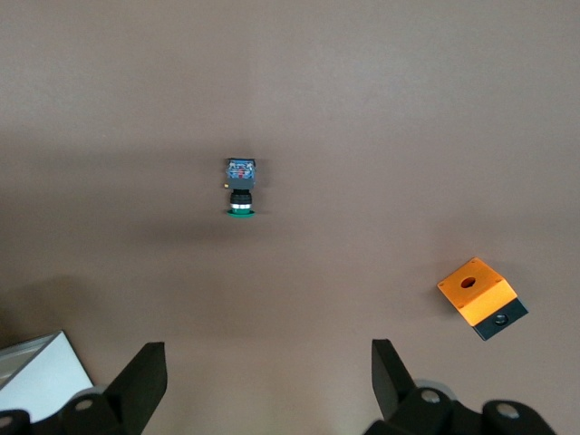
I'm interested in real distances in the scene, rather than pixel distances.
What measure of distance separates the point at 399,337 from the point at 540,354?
0.788ft

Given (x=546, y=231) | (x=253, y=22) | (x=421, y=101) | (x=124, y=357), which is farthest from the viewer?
(x=124, y=357)

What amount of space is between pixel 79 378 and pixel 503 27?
2.564ft

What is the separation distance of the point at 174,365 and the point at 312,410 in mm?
248

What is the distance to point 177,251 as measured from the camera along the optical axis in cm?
51.5

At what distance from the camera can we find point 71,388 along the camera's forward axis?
526mm

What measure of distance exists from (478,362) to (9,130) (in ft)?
2.56

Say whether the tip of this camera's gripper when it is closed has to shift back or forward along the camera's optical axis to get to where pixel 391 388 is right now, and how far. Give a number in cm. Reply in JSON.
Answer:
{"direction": "back", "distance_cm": 4.5}

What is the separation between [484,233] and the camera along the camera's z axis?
0.51 m

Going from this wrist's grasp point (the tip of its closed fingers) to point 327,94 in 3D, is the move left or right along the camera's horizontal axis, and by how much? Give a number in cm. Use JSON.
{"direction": "right", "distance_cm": 5.7}

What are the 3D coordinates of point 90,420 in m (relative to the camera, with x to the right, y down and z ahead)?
(-0.056, 0.056, 0.096)

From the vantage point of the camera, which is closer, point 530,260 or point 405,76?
point 405,76

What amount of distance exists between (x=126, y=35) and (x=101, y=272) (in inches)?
13.05

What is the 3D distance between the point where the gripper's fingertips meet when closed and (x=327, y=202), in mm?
347

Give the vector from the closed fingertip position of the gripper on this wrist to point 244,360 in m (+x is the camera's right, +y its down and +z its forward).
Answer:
(-0.067, 0.171, 0.407)

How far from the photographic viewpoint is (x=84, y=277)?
1.726 ft

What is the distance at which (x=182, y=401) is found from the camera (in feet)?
1.95

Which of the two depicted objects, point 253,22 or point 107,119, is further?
point 107,119

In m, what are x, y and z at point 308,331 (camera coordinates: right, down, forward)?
(0.026, 0.178, 0.556)

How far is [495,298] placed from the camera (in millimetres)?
455

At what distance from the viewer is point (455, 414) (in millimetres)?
100

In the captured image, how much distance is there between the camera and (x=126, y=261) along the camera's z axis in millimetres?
519

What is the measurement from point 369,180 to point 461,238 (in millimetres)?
166

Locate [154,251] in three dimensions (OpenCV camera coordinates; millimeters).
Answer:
(-203, 48, 515)

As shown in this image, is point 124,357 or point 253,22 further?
point 124,357

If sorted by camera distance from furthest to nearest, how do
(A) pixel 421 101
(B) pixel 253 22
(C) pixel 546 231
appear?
(C) pixel 546 231, (A) pixel 421 101, (B) pixel 253 22

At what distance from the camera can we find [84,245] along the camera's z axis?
511mm
